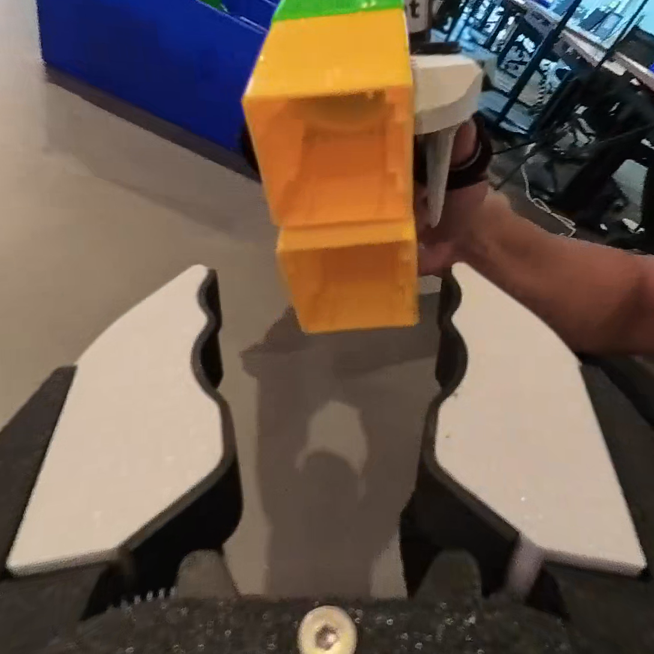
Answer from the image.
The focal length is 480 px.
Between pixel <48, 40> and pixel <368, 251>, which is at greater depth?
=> Pixel <48, 40>
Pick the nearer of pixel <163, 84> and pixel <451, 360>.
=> Pixel <451, 360>
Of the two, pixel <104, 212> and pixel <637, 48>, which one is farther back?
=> Pixel <637, 48>
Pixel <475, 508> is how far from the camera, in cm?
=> 6.7 cm
